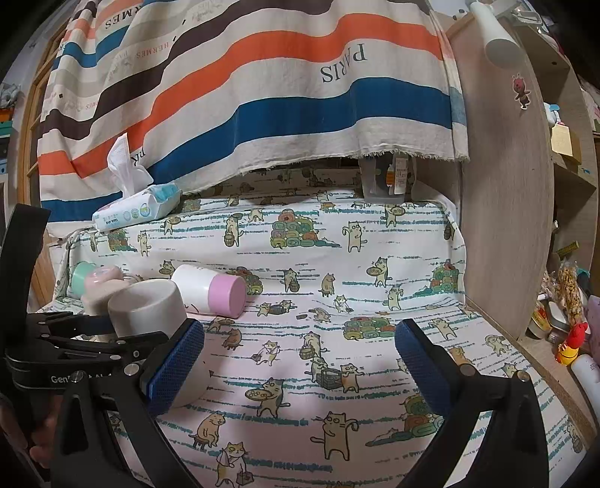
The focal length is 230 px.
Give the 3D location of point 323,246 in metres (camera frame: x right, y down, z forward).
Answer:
(0.038, -0.011, 0.377)

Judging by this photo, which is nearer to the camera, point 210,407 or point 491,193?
point 210,407

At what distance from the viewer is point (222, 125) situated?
0.362m

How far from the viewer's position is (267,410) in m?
0.176

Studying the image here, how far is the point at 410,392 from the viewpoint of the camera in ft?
0.589

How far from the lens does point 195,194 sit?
498 millimetres

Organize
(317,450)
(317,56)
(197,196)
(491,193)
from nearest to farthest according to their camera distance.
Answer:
(317,450) → (491,193) → (317,56) → (197,196)

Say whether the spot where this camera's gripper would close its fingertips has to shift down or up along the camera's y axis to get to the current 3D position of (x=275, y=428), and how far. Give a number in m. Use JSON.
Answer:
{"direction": "down", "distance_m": 0.113}

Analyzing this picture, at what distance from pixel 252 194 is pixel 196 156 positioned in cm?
14.7

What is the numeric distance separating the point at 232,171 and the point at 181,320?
290 millimetres

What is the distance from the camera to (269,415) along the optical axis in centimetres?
16.9

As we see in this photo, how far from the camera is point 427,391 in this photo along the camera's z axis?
0.069 metres

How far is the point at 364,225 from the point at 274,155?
180 mm

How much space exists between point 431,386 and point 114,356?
0.532ft

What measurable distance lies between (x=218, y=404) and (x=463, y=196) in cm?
47.6

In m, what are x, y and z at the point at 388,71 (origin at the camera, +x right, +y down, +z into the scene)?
(0.128, -0.263, 0.237)

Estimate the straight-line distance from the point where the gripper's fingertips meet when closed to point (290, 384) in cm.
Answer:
12.5

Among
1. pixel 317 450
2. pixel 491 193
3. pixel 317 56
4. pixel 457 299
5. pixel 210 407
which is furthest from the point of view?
pixel 457 299

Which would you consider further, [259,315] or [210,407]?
[259,315]

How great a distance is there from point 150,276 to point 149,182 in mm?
214

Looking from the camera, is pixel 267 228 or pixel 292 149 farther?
pixel 267 228

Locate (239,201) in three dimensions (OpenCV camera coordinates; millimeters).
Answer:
(-127, -109, 461)

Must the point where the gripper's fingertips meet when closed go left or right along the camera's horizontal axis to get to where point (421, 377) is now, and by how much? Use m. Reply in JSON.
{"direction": "right", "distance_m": 0.049}

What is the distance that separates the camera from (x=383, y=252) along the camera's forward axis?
38.0 centimetres

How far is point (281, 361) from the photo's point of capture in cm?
24.3

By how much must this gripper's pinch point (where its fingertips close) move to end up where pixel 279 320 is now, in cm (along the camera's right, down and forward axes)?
(-3.1, 6.2, 19.9)

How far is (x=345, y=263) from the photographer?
1.275 feet
